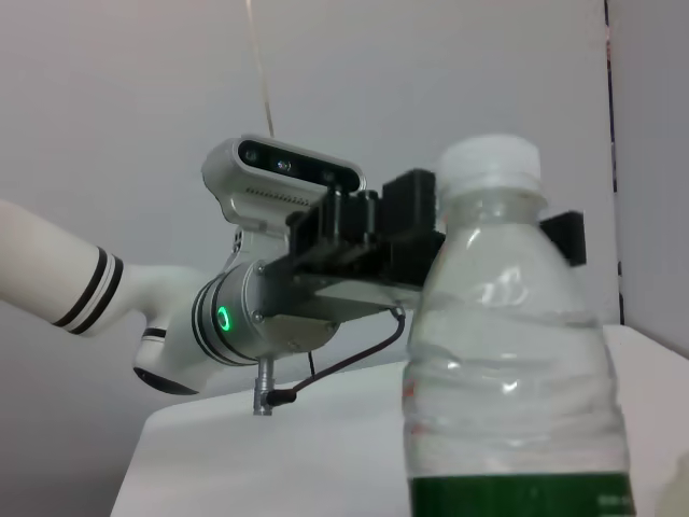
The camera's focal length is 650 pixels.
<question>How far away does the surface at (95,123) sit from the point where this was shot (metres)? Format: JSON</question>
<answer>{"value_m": 0.709}</answer>
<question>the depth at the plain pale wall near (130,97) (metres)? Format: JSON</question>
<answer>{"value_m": 0.707}</answer>
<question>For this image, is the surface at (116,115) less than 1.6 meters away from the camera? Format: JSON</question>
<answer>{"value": true}</answer>
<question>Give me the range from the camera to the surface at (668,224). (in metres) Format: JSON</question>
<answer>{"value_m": 0.711}</answer>
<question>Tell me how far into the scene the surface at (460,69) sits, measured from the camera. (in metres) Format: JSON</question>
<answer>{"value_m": 0.741}</answer>
